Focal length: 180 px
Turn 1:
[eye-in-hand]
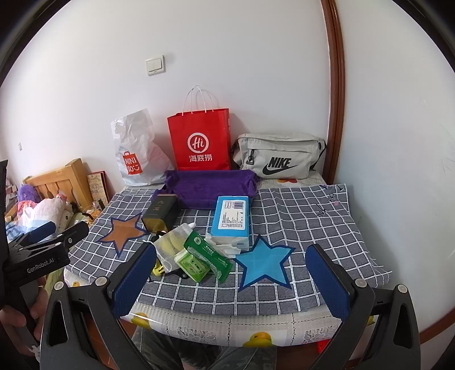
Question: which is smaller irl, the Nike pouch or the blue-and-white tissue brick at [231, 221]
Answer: blue-and-white tissue brick

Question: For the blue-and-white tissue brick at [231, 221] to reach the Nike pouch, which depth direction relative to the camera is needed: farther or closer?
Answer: farther

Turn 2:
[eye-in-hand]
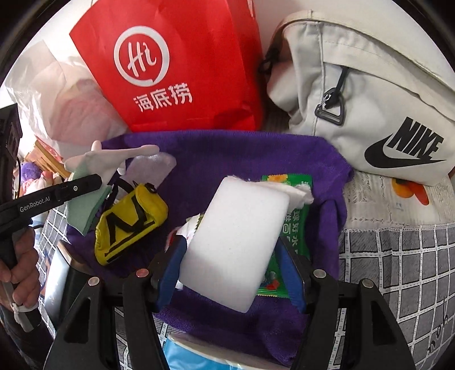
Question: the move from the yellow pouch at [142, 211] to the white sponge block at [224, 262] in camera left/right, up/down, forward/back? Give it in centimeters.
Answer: right: 9.6, down: 2.0, back: 8.4

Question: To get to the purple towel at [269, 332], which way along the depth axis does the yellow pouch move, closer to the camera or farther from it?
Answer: closer

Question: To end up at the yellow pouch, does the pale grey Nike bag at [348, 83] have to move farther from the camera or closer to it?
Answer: farther

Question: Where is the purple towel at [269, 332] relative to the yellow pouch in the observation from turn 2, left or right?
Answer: right

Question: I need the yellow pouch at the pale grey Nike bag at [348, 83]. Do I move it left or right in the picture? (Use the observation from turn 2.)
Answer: right

